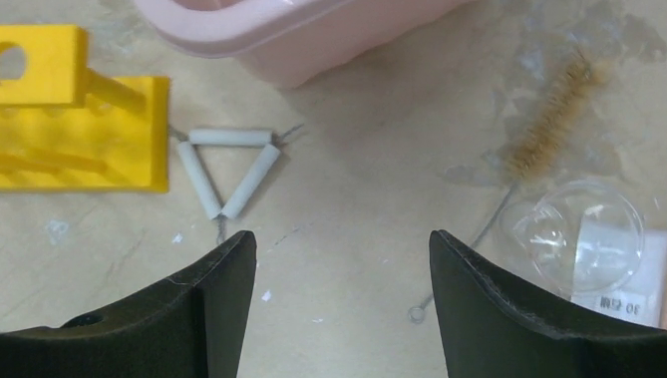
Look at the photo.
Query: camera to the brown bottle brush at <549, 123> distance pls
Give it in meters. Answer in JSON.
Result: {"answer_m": 0.280}
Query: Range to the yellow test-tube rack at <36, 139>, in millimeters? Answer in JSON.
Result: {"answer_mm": 287}
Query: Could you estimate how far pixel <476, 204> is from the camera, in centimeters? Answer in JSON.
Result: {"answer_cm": 28.1}
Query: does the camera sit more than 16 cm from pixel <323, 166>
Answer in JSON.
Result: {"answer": true}
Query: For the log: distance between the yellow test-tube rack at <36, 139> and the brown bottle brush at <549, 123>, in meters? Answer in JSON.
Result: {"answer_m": 0.337}
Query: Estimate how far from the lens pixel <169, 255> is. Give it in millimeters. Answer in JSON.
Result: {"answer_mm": 292}
